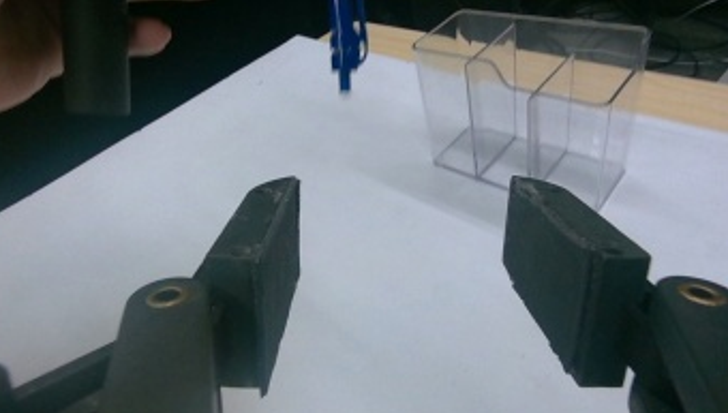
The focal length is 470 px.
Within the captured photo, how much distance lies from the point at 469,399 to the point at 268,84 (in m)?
0.418

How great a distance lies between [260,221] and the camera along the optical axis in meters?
0.081

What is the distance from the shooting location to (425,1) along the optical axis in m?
1.587

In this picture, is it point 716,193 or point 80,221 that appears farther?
point 80,221

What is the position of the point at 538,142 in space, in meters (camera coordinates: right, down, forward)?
(0.105, -0.039, 0.280)

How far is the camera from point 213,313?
0.071 m

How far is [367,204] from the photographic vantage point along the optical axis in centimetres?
35.4

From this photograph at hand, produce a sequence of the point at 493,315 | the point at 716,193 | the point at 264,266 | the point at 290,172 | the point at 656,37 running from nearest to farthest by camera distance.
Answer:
the point at 264,266 → the point at 493,315 → the point at 716,193 → the point at 290,172 → the point at 656,37

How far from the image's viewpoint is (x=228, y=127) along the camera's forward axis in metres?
0.487

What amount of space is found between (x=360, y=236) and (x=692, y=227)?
20.4 centimetres

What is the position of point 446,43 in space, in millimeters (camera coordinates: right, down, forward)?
(59, -116, 326)

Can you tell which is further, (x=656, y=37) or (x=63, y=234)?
(x=656, y=37)

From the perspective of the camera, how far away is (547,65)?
30.2 cm

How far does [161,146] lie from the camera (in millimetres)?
487

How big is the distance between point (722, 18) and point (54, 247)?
79.82 inches

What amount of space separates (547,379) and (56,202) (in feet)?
1.507

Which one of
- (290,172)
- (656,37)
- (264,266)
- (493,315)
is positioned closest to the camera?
(264,266)

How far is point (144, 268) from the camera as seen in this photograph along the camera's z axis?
1.171ft

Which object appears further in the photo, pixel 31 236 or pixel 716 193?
pixel 31 236

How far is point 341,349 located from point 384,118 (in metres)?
0.232

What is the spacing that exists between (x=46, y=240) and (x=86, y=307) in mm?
115

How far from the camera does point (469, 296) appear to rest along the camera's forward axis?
0.276m

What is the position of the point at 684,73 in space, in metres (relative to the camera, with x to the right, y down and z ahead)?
(0.980, -0.407, 1.403)
